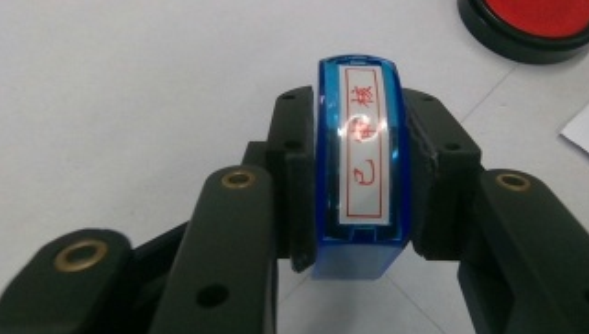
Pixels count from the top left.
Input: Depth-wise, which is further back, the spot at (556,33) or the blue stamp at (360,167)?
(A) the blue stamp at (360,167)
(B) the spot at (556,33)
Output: (B)
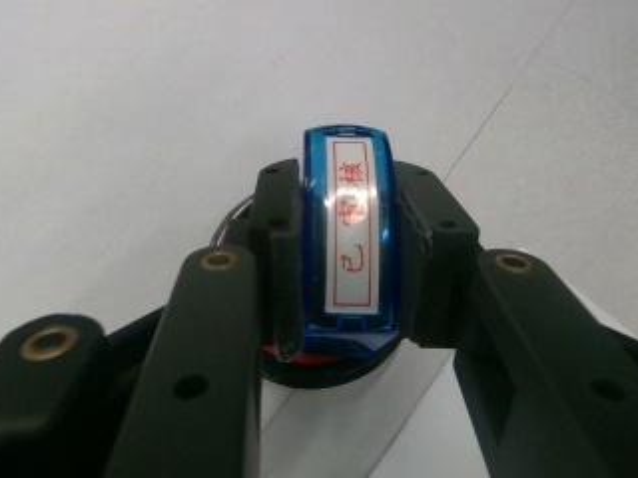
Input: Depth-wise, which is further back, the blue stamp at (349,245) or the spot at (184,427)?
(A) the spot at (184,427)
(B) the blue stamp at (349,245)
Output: (B)
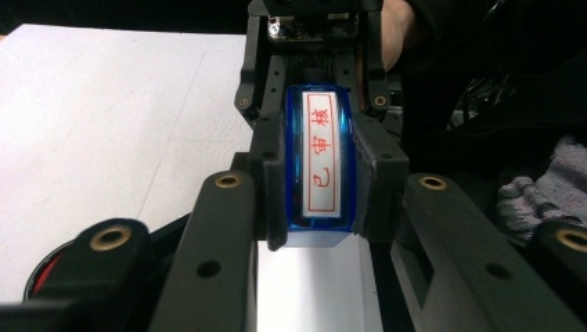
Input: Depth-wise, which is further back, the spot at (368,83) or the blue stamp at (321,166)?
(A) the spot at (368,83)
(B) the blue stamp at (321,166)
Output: (A)
